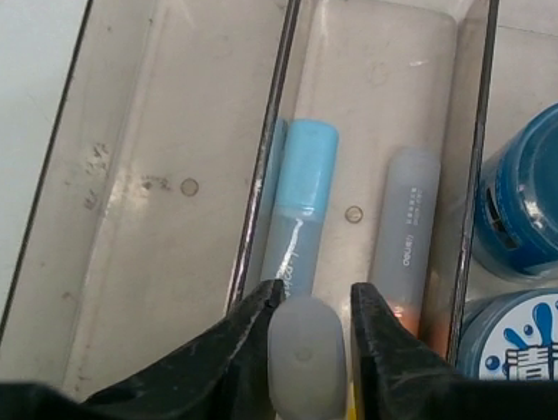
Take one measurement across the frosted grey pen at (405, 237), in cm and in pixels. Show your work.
True size ≈ 2.4 cm
Opposite edges: (377, 234), (430, 241)
Size in the image = sqrt((430 - 377)^2 + (241 - 234)^2) = 53 px
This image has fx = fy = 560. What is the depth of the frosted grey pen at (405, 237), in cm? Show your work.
Depth = focal length * true size / size in the image = 560 * 2.4 / 53 = 25.4 cm
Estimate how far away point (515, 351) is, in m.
0.19
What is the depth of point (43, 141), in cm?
26.7
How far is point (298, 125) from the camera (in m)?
0.25
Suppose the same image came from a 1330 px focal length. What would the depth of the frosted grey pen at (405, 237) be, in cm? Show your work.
Depth = focal length * true size / size in the image = 1330 * 2.4 / 53 = 60.2 cm
